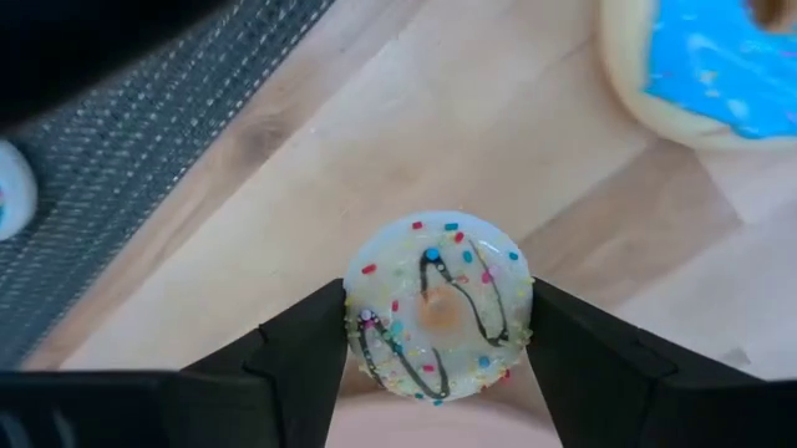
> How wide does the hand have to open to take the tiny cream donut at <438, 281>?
Approx. 0.044 metres
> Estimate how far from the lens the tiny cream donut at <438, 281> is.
Approx. 0.092 metres
